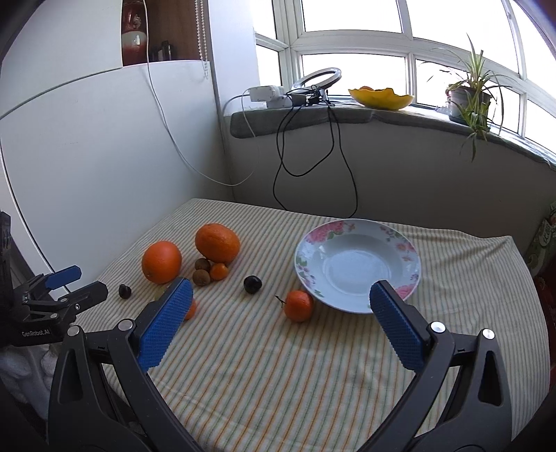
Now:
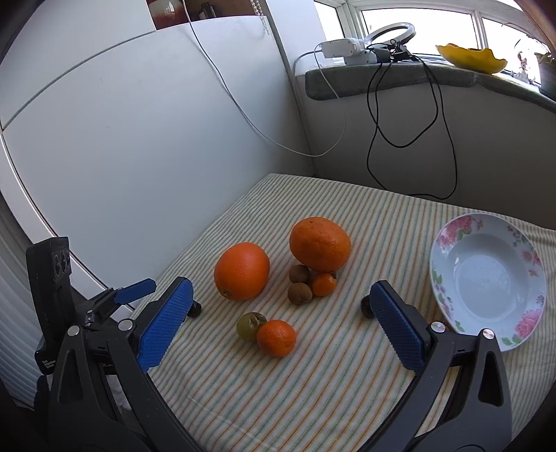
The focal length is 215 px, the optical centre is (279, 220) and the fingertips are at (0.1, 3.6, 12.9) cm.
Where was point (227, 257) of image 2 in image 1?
[149, 251]
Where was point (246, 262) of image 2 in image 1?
[163, 254]
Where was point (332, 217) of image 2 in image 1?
[232, 228]
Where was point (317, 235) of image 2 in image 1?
[211, 232]
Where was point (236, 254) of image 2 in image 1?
[156, 249]
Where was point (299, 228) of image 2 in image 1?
[200, 229]
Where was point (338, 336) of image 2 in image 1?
[226, 305]
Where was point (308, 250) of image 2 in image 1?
[205, 243]
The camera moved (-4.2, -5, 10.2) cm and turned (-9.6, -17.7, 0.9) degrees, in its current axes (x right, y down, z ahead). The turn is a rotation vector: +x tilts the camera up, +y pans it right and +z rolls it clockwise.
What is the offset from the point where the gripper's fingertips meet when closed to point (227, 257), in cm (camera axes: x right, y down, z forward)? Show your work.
Same point in image 1: (149, 251)
Lens distortion: too large to triangulate
Estimated depth: about 24.5 cm
Right of the camera: about -6.2 cm
Down from the camera: about 4.3 cm
From the fingertips = (right, down, depth) - fingertips = (-6.2, 4.3, 24.5) - (0.1, 3.6, 12.9) = (-6.3, 0.7, 11.6) cm
Would the fingertips close on that exact spot? no
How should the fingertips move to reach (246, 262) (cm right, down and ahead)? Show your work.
Same point in image 1: (163, 254)
Lens distortion: large, but it has little effect on this depth
Without the rotation = (163, 254) rotated by (9.6, 17.7, -0.9) degrees = (240, 217)
Parallax in y = 217 - 262 = -45 px
Pixels from centre = 217 - 220 = -3 px
Depth = (focal length * move down - pixels from centre * move ahead) / parallax = (215 * (-5) - (-3) * 10.2) / (-45) = (-1075 - (-30.6)) / (-45) = -1044.4 / (-45) = 23.2 cm
Right of the camera = (x - centre x) * depth / focal length = (246 - 279) * 23.2 / 215 = -3.6 cm
Down from the camera = (y - centre y) * depth / focal length = (262 - 220) * 23.2 / 215 = 4.5 cm
From the fingertips = (right, down, depth) - fingertips = (-3.6, 4.5, 23.2) - (0.1, 3.6, 12.9) = (-3.7, 0.9, 10.3) cm
Would the fingertips close on that exact spot? no
